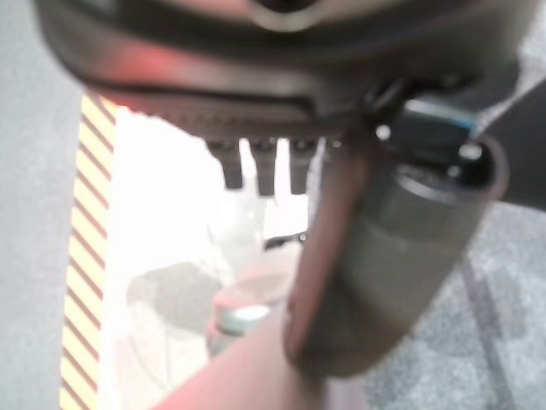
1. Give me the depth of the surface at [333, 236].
The distance between the lens and the surface at [333, 236] is 5.9 cm.
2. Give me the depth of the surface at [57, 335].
The distance between the lens and the surface at [57, 335] is 52.7 cm.
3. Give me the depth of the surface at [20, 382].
The distance between the lens and the surface at [20, 382] is 51.9 cm.
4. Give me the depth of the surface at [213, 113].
The distance between the lens and the surface at [213, 113] is 6.2 cm.
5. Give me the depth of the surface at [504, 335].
The distance between the lens and the surface at [504, 335] is 47.9 cm.
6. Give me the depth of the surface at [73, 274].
The distance between the lens and the surface at [73, 274] is 53.8 cm.
